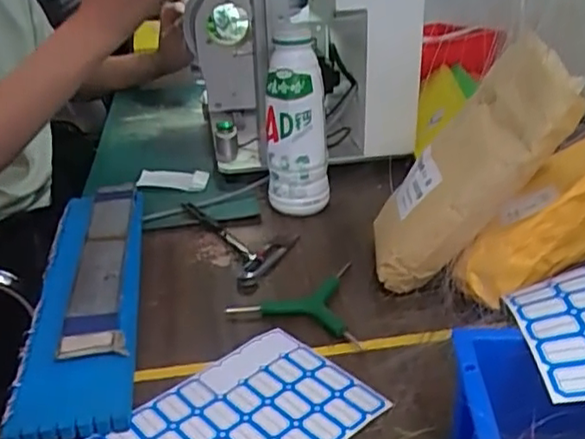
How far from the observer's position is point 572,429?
0.330 meters

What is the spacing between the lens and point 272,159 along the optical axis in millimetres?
689

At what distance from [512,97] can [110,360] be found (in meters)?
0.369

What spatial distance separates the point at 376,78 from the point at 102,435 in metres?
0.463

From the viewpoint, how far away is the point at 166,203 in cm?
73.4

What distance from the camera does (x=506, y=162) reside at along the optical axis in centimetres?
48.2

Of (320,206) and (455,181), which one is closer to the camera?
(455,181)

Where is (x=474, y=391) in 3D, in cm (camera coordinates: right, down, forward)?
(9.6, 9.0, 33.5)

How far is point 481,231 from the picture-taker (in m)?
0.521

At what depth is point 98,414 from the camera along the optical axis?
16.63 inches

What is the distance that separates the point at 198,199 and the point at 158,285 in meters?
0.174

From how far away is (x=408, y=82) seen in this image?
72.9 cm

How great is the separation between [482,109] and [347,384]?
26.3cm

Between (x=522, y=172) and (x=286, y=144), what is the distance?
0.851 ft

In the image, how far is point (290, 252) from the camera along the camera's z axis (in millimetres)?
627

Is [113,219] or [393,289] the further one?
[113,219]

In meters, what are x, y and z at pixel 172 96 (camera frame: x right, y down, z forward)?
(-0.225, -0.231, 1.188)

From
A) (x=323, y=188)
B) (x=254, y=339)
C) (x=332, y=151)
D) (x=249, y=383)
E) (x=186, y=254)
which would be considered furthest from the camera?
(x=332, y=151)

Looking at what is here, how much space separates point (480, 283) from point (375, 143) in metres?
0.307

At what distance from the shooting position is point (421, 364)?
18.26 inches

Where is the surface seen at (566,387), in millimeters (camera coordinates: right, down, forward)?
(143, 88, 332)

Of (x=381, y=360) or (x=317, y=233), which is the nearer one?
(x=381, y=360)

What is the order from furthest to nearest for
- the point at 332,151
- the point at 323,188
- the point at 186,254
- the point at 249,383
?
the point at 332,151
the point at 323,188
the point at 186,254
the point at 249,383
